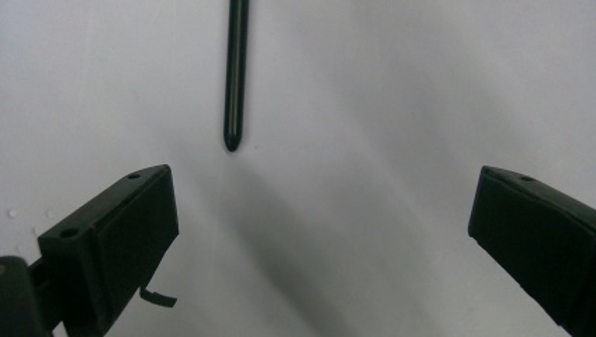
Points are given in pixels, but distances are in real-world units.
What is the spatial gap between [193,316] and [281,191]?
0.220 feet

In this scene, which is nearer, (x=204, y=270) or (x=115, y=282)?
(x=115, y=282)

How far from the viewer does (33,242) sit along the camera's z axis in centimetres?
12.3

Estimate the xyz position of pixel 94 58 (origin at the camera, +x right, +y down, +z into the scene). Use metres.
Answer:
(-0.078, -0.042, 0.117)

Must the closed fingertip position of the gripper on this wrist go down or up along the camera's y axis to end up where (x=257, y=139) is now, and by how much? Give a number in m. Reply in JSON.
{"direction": "up", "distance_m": 0.018}

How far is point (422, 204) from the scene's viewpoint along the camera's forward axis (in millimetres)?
133

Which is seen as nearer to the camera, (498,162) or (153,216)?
(153,216)

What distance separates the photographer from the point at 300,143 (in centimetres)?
12.6

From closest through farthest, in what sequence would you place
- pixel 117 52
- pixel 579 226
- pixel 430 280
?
pixel 579 226 → pixel 117 52 → pixel 430 280

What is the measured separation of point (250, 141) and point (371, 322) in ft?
0.320

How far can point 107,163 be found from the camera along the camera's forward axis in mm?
122

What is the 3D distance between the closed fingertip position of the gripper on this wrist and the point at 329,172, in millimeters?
17

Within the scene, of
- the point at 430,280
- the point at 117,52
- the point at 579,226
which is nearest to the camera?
the point at 579,226

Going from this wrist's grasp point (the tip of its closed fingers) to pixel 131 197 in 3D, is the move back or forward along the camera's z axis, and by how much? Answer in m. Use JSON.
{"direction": "back", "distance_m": 0.042}

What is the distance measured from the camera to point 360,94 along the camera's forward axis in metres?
0.125

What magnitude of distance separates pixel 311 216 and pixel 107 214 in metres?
0.082

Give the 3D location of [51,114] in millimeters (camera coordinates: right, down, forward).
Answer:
(-96, -21, 118)

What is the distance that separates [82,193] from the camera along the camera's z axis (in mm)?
122

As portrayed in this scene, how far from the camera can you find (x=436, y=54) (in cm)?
12.5

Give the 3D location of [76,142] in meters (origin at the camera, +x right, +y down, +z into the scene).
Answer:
(-0.087, -0.010, 0.120)

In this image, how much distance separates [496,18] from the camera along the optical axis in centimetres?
12.5

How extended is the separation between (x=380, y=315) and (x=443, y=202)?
58 mm

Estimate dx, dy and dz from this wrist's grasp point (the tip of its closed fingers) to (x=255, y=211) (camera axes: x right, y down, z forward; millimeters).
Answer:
(-27, 12, 16)

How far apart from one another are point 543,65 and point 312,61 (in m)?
0.099

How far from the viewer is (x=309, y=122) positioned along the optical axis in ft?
0.411

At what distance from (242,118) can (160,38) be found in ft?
0.143

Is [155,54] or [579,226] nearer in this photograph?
[579,226]
